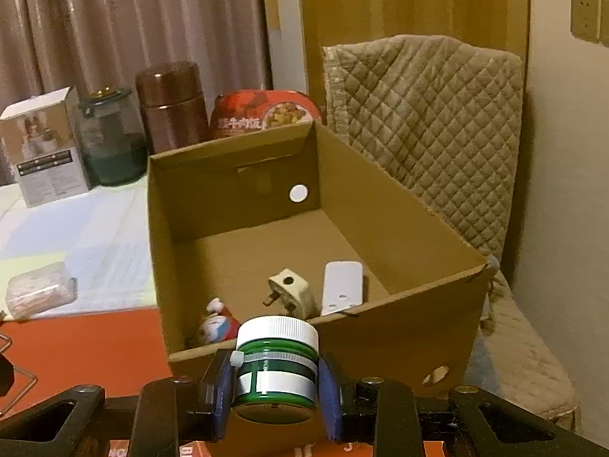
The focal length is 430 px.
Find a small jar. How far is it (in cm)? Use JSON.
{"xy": [277, 373], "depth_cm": 12.3}
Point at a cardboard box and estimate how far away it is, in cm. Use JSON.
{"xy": [38, 134], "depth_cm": 65.1}
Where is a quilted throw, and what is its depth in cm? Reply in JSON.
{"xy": [431, 108], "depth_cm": 75.0}
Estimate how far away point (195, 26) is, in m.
1.361
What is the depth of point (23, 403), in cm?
36.1
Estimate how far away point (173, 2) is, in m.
1.310
